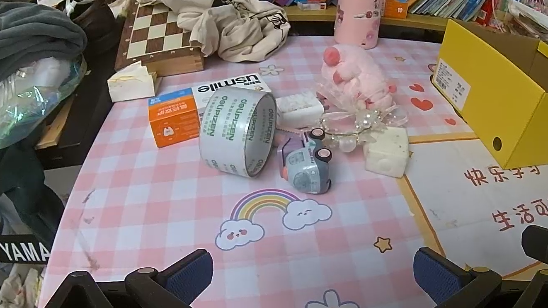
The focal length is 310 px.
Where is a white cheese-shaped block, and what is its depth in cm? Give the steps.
Location: (386, 151)
Endpoints: (363, 149), (409, 154)
Size in the image = √((409 − 363)² + (154 − 149)²) = 46 px
True size ≈ 4.7 cm
Depth = focal length × true size / size in the image = 310 × 4.7 / 46 = 31.7 cm
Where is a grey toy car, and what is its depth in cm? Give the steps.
Location: (307, 164)
Endpoints: (306, 132), (306, 193)
Size in the image = 193 − 132 = 61 px
True size ≈ 5.8 cm
Depth = focal length × true size / size in the image = 310 × 5.8 / 61 = 29.5 cm
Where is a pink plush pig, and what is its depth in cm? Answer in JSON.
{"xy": [354, 77], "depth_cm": 35.9}
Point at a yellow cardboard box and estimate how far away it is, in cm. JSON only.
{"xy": [532, 106], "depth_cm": 27.4}
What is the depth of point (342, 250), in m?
0.255
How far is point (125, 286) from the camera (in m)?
0.080
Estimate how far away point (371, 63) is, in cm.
36.7
